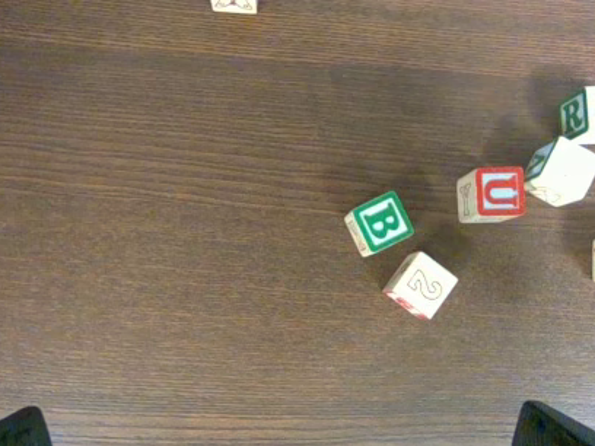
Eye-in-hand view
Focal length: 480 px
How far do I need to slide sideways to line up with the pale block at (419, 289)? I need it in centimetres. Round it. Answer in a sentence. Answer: The left/right gap between the gripper fingers and the pale block at (419, 289) measures 8 cm to the right.
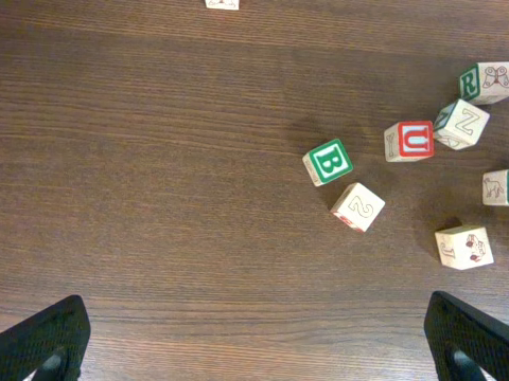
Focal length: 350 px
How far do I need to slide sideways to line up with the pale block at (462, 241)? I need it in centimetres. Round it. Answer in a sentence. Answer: The left/right gap between the gripper fingers and the pale block at (462, 241) measures 17 cm to the right.
